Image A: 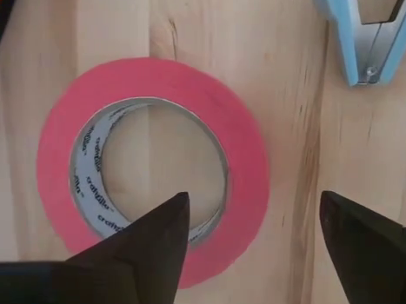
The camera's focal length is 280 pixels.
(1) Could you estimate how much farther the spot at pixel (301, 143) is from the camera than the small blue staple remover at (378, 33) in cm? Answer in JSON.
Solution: {"value_cm": 2.9}
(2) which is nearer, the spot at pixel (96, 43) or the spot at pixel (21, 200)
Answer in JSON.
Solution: {"value": "spot at pixel (96, 43)"}
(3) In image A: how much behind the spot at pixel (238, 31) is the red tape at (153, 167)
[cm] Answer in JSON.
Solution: {"value_cm": 2.2}
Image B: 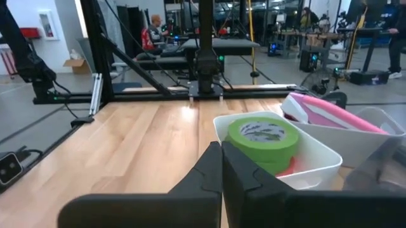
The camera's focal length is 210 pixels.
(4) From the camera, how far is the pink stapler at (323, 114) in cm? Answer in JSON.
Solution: {"value_cm": 38.9}
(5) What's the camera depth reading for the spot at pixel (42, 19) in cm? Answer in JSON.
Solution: {"value_cm": 400.6}
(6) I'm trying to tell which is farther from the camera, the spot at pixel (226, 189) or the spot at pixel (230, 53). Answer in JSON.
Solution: {"value": "spot at pixel (230, 53)"}
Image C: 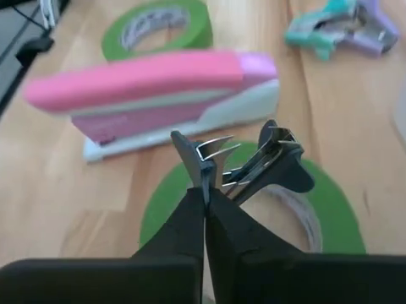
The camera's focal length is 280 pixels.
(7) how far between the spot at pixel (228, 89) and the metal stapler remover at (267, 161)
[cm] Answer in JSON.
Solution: {"value_cm": 7.6}
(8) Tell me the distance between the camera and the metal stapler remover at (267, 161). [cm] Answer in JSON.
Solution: {"value_cm": 13.2}
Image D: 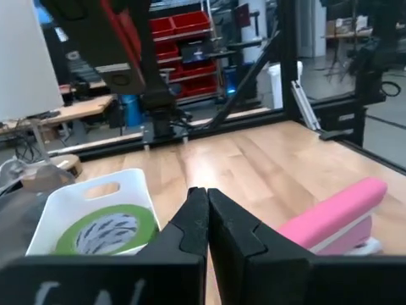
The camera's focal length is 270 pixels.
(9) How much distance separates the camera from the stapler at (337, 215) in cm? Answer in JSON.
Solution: {"value_cm": 27.1}
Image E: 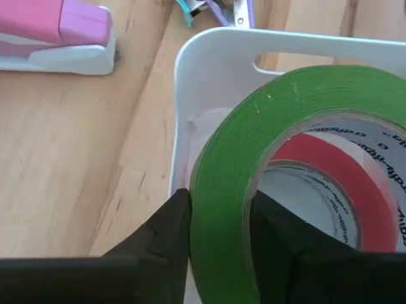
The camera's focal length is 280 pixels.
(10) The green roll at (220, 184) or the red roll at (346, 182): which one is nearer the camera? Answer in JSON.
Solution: {"value": "green roll"}
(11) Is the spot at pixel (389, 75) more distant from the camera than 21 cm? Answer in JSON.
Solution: {"value": false}
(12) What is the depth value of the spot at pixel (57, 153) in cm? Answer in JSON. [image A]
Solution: {"value_cm": 14.7}
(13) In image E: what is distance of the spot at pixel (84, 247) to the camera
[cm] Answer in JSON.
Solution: {"value_cm": 18.1}
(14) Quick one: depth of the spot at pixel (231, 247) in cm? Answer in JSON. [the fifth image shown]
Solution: {"value_cm": 9.0}
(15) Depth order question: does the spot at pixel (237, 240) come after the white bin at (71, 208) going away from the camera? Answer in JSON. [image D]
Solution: {"value": false}
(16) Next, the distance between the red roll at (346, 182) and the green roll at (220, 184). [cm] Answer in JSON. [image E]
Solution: {"value_cm": 8.3}
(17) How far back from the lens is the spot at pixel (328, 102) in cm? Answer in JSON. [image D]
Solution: {"value_cm": 79.7}
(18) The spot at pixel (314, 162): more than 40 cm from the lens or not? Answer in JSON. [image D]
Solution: {"value": true}
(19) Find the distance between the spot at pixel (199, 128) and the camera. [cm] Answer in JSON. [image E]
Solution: {"value_cm": 18.4}
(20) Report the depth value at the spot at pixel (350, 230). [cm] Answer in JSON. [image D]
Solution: {"value_cm": 28.4}
